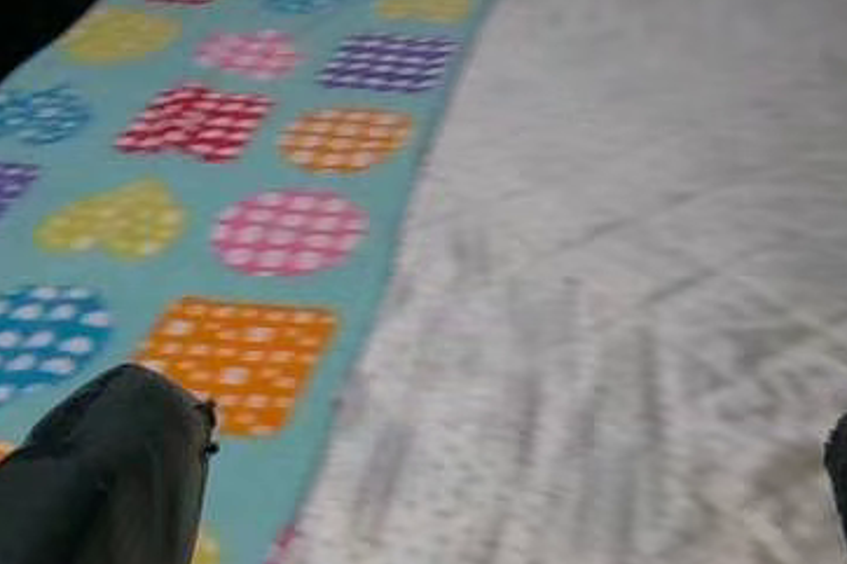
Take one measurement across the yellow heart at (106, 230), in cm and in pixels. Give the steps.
Real size: about 11.4 cm
Opposite edges: (47, 250), (178, 206)
Apparent size = sqrt((178 - 47)^2 + (250 - 206)^2) = 138 px
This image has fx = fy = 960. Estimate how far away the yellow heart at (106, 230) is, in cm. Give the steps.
Distance from the camera = focal length * real size / apparent size = 960 * 11.4 / 138 = 79.3 cm
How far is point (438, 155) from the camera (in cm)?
90.5
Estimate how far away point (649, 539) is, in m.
0.56
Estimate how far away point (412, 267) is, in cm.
76.8
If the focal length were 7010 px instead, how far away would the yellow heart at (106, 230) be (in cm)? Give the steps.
Distance from the camera = focal length * real size / apparent size = 7010 * 11.4 / 138 = 579.1 cm
